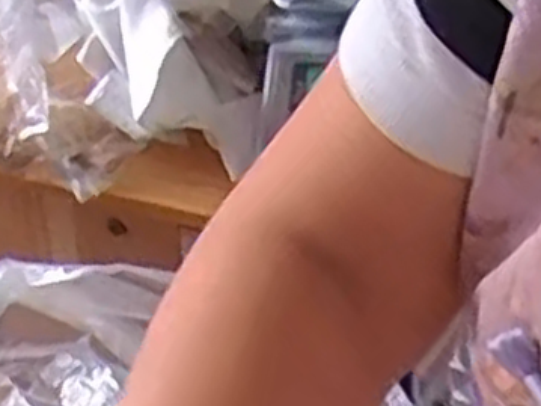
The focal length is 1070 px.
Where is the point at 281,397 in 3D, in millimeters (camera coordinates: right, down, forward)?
(3, 63, 357)

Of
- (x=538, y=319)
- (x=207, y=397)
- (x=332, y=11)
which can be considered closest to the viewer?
(x=538, y=319)

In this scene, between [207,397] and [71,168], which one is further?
[71,168]

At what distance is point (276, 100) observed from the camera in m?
0.828

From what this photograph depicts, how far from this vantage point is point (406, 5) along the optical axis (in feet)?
1.045

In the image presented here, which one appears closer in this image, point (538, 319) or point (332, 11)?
point (538, 319)

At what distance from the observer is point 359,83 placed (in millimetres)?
333

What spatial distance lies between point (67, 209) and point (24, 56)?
140mm

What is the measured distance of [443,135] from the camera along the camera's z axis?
12.68 inches

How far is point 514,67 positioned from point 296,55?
0.565 metres

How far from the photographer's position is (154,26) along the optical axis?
83.2cm

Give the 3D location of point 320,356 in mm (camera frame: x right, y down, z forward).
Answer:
(16, 51, 362)

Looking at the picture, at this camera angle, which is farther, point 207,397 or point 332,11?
point 332,11

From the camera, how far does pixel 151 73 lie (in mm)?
794

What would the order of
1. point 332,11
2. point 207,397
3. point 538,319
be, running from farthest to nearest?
1. point 332,11
2. point 207,397
3. point 538,319

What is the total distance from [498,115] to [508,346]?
0.204ft

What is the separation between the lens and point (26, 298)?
25.12 inches

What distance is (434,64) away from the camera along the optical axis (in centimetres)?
31.1

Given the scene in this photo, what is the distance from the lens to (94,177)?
2.792 ft

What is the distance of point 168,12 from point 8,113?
159 mm

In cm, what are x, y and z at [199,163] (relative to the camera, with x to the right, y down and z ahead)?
(-5.8, -3.2, 87.6)

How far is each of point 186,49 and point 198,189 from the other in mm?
121

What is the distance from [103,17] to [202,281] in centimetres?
55.3
